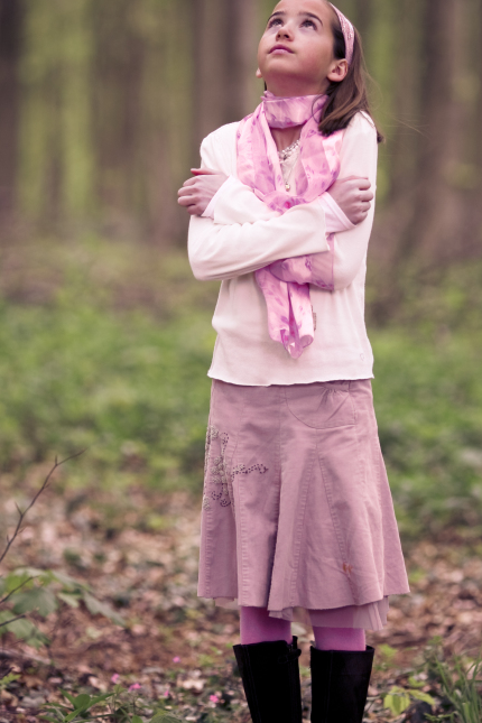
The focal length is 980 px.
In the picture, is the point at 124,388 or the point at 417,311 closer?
the point at 124,388

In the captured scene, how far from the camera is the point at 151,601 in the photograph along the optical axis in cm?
516

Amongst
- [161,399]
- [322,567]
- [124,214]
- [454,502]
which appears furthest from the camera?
[124,214]

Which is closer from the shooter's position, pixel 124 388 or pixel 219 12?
pixel 124 388

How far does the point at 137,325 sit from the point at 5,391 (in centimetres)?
317

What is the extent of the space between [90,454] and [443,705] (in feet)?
13.0

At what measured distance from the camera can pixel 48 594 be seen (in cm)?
394

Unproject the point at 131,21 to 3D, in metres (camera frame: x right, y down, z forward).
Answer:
(-2.28, -7.08, 20.55)

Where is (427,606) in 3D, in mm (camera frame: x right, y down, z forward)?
(994, 1308, 5204)

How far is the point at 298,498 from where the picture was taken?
2814 mm

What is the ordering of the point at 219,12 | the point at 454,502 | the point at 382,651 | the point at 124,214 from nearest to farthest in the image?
the point at 382,651 < the point at 454,502 < the point at 219,12 < the point at 124,214

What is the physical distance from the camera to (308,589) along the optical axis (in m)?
2.84

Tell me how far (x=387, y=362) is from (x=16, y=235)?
6931 millimetres

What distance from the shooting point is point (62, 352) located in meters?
9.57

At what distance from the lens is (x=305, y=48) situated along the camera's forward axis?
9.59 ft

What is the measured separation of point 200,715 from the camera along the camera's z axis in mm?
3735

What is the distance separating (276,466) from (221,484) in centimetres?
19

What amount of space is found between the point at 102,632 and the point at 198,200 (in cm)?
255

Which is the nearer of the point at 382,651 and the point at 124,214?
the point at 382,651

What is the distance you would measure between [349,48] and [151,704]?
242 cm

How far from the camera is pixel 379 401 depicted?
8270 millimetres

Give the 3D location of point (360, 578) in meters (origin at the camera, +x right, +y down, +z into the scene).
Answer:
(0.34, 0.63, 2.82)

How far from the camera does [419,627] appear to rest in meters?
4.94
